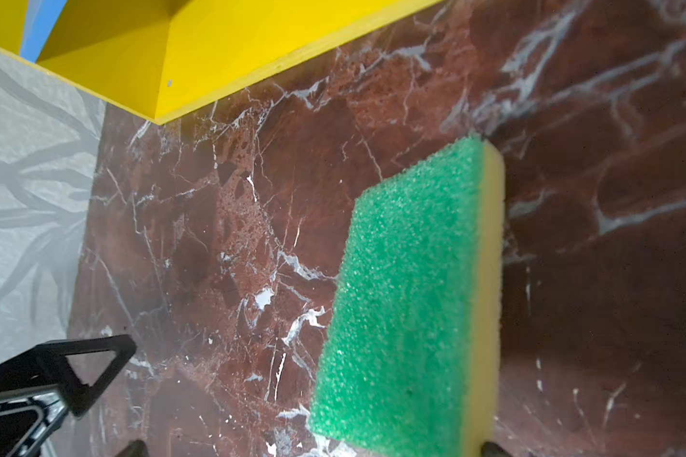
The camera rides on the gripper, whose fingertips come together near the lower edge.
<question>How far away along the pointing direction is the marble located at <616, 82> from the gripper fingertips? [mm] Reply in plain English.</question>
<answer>The gripper's remaining advance to be level with the marble located at <616, 82> is 84 millimeters.</answer>
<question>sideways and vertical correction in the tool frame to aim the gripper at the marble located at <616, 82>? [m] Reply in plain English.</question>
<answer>The alignment correction needed for the marble located at <616, 82> in the end effector's frame is 0.120 meters to the right and 0.092 meters up.</answer>
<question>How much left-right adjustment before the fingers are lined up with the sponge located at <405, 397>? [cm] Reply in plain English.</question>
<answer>Seen from the wrist camera, the sponge located at <405, 397> is offset from the fingertips by 3.0 centimeters to the right.</answer>
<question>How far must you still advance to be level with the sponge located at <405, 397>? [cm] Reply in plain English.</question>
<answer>The along-axis distance from the fingertips to the sponge located at <405, 397> works out to 1.4 centimeters.</answer>
